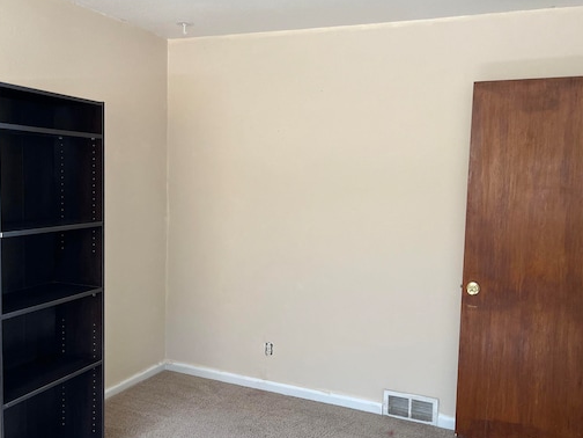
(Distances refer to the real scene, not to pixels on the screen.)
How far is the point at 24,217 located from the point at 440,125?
2.32 metres

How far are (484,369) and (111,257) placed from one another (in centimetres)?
238

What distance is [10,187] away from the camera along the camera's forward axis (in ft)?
8.49

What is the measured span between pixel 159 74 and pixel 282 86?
929mm

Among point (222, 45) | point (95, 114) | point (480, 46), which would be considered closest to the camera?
point (95, 114)

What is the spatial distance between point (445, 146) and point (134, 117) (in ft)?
6.64

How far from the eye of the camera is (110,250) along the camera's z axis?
3518mm

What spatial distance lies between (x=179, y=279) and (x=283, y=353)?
0.96 metres

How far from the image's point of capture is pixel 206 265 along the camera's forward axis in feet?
13.0

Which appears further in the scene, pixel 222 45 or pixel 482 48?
pixel 222 45

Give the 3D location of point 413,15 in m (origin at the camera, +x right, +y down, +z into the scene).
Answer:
(0.70, -1.17, 3.16)

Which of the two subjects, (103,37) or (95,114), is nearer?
(95,114)

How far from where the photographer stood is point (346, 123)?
136 inches

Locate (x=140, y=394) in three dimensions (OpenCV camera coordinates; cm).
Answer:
(-102, 119, 365)

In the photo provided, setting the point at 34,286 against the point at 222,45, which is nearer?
the point at 34,286

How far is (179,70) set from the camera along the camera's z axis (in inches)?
155

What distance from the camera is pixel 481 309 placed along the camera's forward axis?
305cm

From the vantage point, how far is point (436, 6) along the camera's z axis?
297cm

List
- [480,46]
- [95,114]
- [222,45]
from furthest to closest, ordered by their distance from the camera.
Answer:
[222,45] → [480,46] → [95,114]

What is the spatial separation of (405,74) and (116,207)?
6.57ft

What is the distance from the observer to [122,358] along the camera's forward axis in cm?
368

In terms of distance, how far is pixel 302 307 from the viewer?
144 inches

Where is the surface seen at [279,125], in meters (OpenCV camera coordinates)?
(-0.08, -0.62, 3.64)
